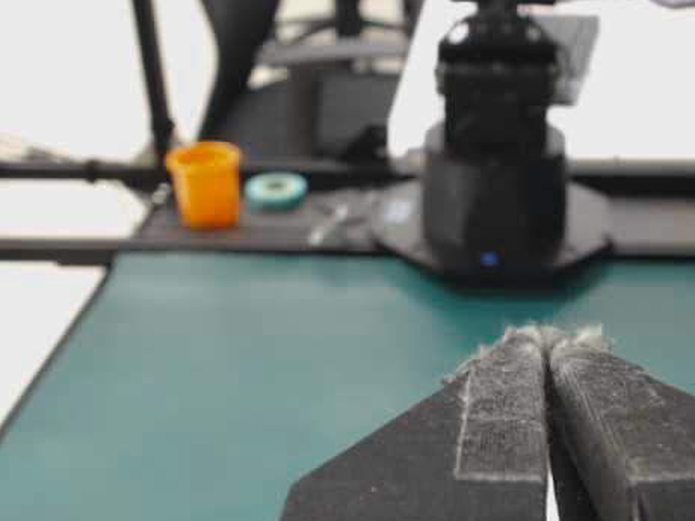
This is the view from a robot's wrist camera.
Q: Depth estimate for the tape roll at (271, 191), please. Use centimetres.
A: ~80.9 centimetres.
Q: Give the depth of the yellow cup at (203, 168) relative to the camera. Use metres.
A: ~0.743 metres.
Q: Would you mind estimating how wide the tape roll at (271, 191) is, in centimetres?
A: ~4.9 centimetres.
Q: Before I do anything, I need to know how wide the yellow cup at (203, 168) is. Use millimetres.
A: ~49 millimetres.
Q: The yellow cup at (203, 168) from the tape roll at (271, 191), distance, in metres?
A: ~0.077 metres.
